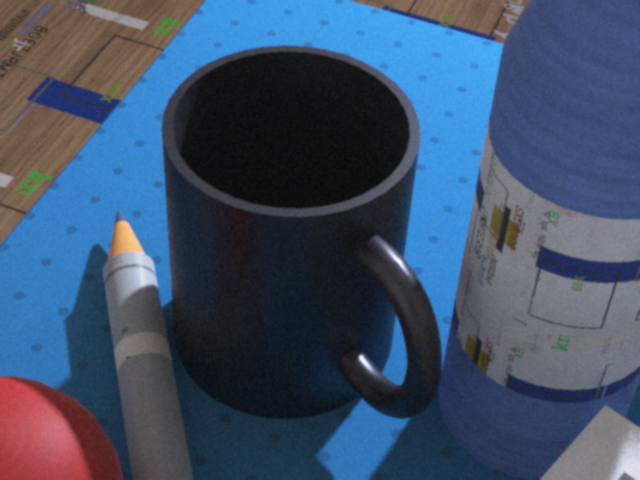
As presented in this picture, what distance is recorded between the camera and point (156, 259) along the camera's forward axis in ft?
1.47

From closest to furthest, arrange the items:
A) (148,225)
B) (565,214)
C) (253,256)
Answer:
(565,214), (253,256), (148,225)

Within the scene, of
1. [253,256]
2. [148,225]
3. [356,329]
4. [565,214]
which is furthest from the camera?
[148,225]

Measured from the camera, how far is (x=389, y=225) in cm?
35.7

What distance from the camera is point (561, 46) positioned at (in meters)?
0.29

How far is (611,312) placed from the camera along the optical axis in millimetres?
333

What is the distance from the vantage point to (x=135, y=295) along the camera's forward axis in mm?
411

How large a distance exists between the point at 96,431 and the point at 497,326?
0.11m

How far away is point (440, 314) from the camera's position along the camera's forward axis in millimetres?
435

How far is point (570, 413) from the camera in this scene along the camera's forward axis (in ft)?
1.20

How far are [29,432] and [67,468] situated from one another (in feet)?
0.04

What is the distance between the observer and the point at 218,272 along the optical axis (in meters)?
0.36

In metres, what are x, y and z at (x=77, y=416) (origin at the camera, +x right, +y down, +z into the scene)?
(-0.064, 0.047, 0.334)

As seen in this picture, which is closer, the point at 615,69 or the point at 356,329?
the point at 615,69

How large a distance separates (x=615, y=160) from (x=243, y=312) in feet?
0.41

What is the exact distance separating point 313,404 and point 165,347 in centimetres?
5.1

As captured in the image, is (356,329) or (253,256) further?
(356,329)

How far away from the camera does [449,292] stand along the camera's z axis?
0.44 m

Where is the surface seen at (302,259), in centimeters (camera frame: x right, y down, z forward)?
(-0.5, 0.5, 34.8)

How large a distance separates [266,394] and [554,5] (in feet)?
0.53

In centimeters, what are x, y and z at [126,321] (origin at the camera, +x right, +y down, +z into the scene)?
(-6.2, 2.6, 40.5)

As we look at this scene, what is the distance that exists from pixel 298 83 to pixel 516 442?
0.13 m

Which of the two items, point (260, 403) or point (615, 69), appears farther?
point (260, 403)
